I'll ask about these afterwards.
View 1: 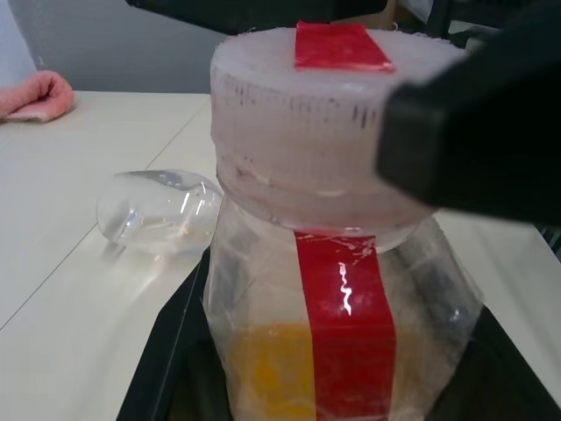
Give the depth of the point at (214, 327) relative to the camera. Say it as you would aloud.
Six centimetres.
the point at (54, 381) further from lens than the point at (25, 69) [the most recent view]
No.
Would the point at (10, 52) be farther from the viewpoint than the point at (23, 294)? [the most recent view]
Yes.
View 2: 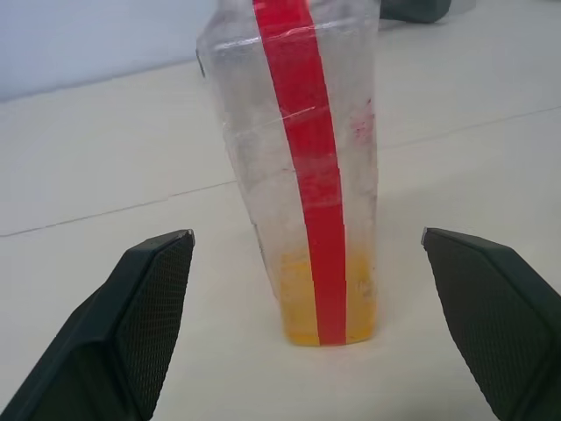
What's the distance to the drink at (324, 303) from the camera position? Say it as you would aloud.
Fourteen centimetres.
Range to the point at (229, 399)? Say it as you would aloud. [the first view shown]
Six centimetres.
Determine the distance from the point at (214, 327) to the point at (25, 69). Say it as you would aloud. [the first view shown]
Eighty-four centimetres.
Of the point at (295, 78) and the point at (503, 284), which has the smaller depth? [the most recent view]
The point at (503, 284).
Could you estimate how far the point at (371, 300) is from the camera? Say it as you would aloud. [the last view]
Fourteen centimetres.
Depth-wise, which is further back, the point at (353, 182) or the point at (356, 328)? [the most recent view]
The point at (356, 328).
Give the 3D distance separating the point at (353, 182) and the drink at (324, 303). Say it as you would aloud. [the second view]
Five centimetres.
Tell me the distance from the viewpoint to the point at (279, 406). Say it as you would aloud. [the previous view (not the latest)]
Six centimetres.
